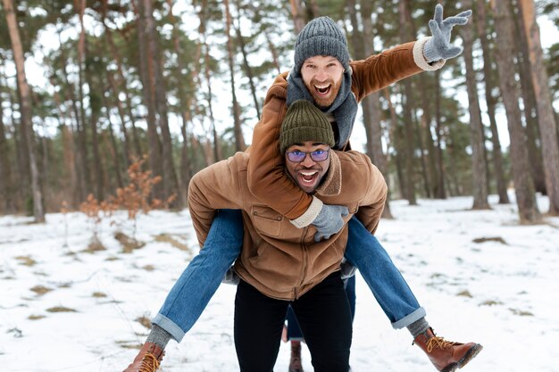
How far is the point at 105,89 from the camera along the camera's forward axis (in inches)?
891

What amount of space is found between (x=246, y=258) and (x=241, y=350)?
1.52ft

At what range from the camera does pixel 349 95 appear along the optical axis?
216 cm

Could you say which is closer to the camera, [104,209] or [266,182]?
[266,182]

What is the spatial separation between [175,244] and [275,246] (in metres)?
5.17

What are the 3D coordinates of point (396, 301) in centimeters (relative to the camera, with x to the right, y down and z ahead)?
(59, 58, 211)

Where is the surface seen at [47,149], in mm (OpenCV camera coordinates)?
(-18515, -2925, 33750)

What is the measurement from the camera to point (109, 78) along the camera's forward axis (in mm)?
19703

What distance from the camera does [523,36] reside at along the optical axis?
13570mm

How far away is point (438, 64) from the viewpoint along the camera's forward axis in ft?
7.42

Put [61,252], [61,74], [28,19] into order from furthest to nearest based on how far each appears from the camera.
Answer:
[61,74], [28,19], [61,252]

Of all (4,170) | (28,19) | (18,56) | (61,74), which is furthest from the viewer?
(61,74)

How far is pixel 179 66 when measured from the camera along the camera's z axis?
59.2 ft

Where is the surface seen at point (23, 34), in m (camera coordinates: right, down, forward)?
(-9.86, -5.85, 16.28)

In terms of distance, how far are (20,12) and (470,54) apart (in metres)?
14.4

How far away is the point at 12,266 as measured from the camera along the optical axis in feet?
17.2

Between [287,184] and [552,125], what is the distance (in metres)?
9.44

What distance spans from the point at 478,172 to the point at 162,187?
10409 mm

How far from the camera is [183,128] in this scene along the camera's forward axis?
934 inches

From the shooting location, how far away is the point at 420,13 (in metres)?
17.7

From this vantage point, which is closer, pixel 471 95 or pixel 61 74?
pixel 471 95

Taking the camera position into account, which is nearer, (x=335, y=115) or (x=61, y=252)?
(x=335, y=115)

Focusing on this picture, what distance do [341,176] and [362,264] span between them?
0.55m
